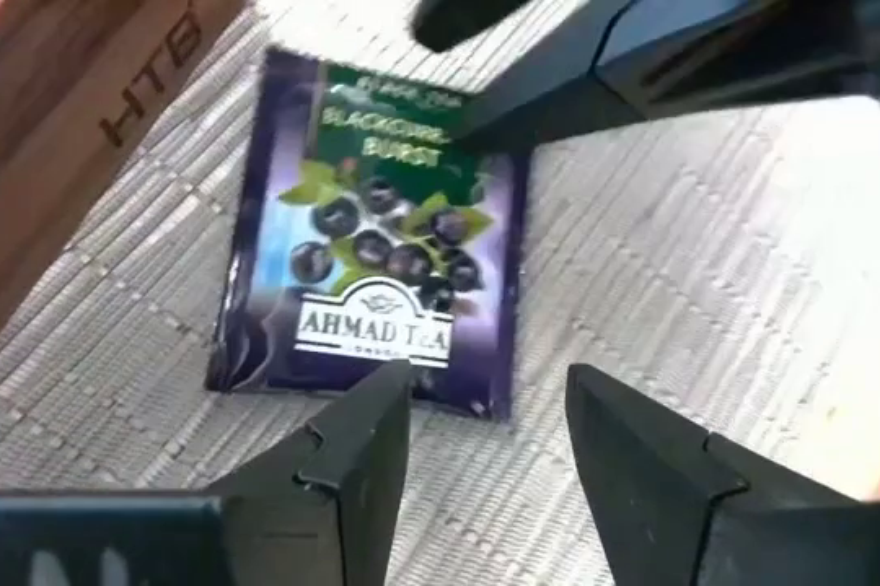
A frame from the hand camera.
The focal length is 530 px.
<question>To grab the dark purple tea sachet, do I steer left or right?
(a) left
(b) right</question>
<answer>a</answer>
